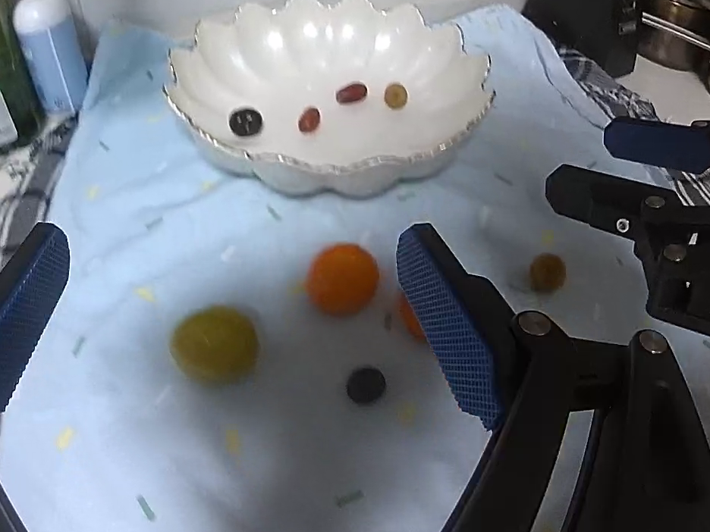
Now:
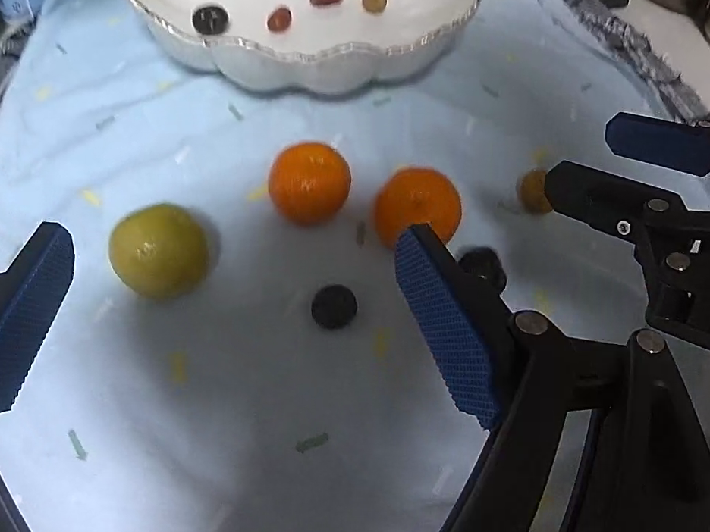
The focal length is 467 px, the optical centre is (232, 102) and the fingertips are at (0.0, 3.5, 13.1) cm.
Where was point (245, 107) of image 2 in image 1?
[281, 208]
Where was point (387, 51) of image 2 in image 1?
[411, 159]
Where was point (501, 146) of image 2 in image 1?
[514, 232]
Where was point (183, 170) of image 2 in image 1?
[228, 268]
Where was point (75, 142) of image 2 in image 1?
[127, 241]
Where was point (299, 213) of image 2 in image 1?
[333, 305]
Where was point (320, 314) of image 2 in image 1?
[354, 392]
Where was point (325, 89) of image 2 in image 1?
[354, 192]
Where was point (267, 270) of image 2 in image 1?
[306, 357]
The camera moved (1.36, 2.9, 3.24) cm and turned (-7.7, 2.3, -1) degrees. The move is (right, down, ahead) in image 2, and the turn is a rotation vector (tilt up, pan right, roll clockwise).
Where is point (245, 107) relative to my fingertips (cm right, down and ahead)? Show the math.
Same point in image 1: (281, 208)
Lens distortion: small
Corrected for the turn = (281, 208) rotated by (7.7, -2.3, 1) degrees = (260, 144)
Parallax in y = 144 − 107 = 37 px
Pixels from centre = 144 − 102 = 42 px
Depth = (focal length × move down − pixels from centre × move ahead) ÷ parallax = (467 × 2.9 − 42 × 3.24) ÷ 37 = (1354.3 − 136.08) ÷ 37 = 1218.22 ÷ 37 = 32.9 cm
Right of the camera = (x − centre x) × depth ÷ focal length = (245 − 232) × 32.9 ÷ 467 = 0.9 cm
Down from the camera = (y − centre y) × depth ÷ focal length = (107 − 102) × 32.9 ÷ 467 = 0.4 cm
From the fingertips = (right, down, depth) − fingertips = (0.9, 0.4, 32.9) − (0.0, 3.5, 13.1) = (0.9, -3.1, 19.8) cm
Between the fingers? no
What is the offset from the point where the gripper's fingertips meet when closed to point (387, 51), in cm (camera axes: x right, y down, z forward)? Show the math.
Same point in image 1: (411, 159)
Lens distortion: too large to triangulate
Depth ≈ 26.2 cm
Right of the camera ≈ 9.1 cm
Down from the camera ≈ -2.9 cm
From the fingertips = (right, down, depth) − fingertips = (9.1, -2.9, 26.2) − (0.0, 3.5, 13.1) = (9.1, -6.4, 13.1) cm
Between the fingers? no
